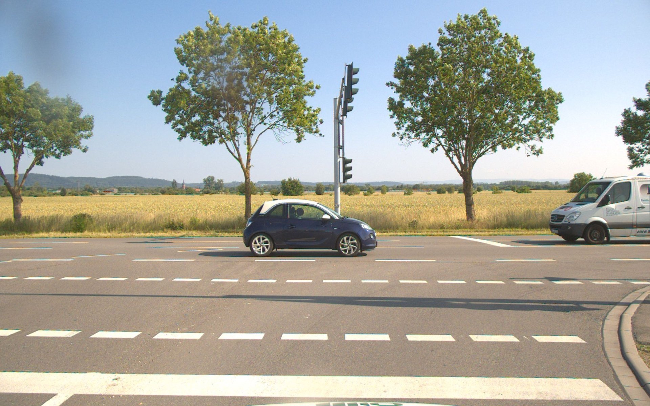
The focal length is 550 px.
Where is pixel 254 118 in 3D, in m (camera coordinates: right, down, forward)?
(-4.69, -4.75, 33.73)

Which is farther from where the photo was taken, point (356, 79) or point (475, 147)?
point (475, 147)

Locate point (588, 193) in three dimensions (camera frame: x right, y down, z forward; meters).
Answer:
(9.70, -0.23, 20.54)

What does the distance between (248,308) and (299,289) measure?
1781mm

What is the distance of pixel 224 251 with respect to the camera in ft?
53.3

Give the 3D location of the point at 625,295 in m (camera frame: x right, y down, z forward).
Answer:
(4.60, 1.42, 8.50)

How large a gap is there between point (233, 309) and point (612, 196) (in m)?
15.6

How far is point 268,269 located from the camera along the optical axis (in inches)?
462

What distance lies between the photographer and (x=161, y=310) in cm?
734

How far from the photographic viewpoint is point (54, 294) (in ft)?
27.8

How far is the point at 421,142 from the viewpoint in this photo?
3897 centimetres

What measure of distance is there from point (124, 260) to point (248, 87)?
64.3ft

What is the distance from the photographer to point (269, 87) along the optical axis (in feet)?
104

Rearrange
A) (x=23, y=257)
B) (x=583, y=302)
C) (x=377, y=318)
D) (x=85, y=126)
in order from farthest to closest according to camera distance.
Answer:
(x=85, y=126), (x=23, y=257), (x=583, y=302), (x=377, y=318)

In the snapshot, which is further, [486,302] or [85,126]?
[85,126]

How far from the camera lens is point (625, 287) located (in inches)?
362

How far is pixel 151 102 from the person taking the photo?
1244 inches

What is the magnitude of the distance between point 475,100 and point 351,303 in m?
26.8

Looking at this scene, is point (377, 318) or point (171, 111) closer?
point (377, 318)

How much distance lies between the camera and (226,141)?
34.9 metres

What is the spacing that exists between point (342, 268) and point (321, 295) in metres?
3.41

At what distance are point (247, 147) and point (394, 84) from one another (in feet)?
32.4

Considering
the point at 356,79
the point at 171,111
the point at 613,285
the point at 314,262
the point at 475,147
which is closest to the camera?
the point at 613,285
